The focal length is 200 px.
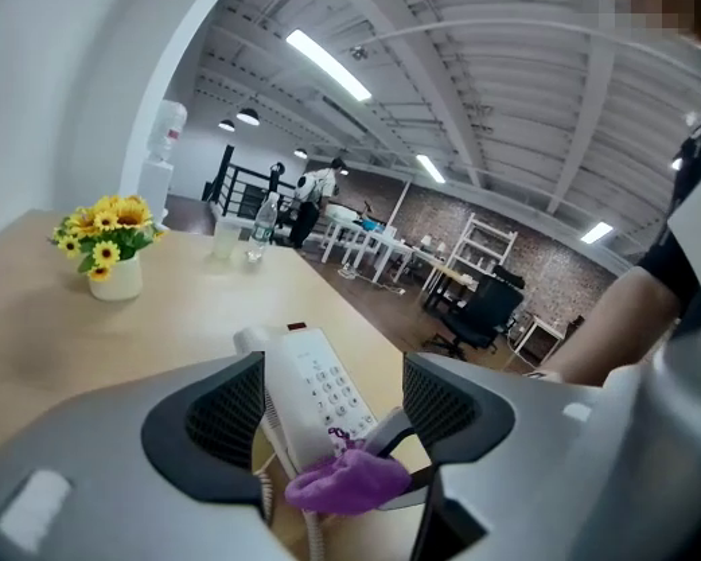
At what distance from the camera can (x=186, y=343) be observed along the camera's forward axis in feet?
0.868

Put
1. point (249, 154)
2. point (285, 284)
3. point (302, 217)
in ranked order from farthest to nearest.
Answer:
point (249, 154) > point (302, 217) > point (285, 284)

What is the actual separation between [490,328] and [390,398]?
7.141 ft

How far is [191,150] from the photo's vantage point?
3.488 metres

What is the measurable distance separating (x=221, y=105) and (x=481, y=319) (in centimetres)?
682.5

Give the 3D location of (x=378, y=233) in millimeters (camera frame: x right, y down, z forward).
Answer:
(522, -852, 3625)

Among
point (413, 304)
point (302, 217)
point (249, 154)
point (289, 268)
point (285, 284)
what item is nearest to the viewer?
point (285, 284)

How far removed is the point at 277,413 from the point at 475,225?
494.6 centimetres

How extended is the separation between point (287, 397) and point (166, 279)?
38.3 cm

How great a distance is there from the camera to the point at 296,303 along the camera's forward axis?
21.23 inches

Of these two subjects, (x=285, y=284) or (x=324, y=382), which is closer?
(x=324, y=382)

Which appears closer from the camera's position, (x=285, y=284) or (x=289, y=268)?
(x=285, y=284)

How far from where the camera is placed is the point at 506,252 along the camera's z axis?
3.595 metres

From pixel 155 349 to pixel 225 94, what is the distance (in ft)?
20.171

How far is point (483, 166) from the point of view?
3163 mm

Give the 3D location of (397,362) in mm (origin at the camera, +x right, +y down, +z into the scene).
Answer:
(120, 208, 500)

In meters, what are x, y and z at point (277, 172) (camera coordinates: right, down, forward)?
(-0.988, -1.483, 2.452)

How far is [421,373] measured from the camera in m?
0.078

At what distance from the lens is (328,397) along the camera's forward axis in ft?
0.908

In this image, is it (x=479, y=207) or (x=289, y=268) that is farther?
(x=479, y=207)

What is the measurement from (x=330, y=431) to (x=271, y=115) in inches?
248.85

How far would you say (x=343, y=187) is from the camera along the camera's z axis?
220.63 inches

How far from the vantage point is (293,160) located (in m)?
5.072
